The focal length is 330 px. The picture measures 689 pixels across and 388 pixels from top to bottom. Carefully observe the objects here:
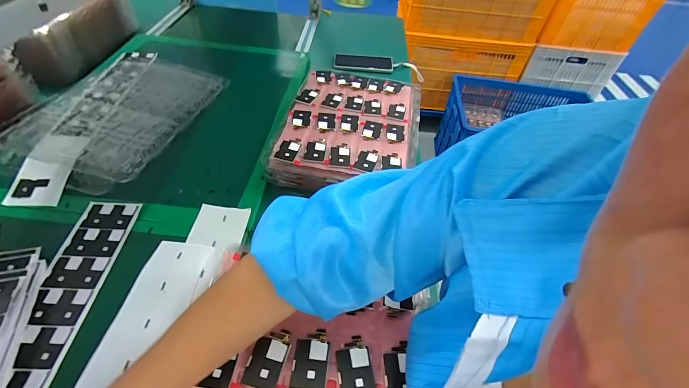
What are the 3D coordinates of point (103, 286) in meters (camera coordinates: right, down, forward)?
(-0.316, 0.121, 0.434)

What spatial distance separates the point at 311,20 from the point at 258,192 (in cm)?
76.8

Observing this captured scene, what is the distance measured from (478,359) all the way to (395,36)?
1246mm

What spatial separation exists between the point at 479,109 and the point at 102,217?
1511 millimetres

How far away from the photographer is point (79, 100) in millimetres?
637

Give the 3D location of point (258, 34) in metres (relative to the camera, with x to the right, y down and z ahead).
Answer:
(-0.316, -0.584, 1.210)

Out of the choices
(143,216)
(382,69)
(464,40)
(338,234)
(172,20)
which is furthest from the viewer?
(464,40)

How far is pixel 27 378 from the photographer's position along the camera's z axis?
0.358 metres

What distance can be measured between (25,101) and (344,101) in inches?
25.14

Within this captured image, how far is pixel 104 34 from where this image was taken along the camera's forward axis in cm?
76.1

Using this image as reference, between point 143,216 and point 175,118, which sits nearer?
point 143,216

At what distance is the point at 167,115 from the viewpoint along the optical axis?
64.7 centimetres

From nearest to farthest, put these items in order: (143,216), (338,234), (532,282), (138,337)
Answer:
(532,282), (338,234), (138,337), (143,216)

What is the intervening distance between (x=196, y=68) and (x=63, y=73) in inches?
10.59

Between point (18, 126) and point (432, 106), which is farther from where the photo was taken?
point (432, 106)

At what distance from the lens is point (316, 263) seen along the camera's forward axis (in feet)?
0.867

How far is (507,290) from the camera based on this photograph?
0.603ft

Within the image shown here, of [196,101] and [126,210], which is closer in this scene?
[126,210]

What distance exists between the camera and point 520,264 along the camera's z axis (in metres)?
0.187

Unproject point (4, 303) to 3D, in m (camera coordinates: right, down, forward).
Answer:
(-0.403, 0.129, 0.393)

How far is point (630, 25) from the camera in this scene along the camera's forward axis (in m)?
1.227

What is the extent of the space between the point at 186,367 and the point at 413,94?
0.638m

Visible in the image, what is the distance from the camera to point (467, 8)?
1.318 m
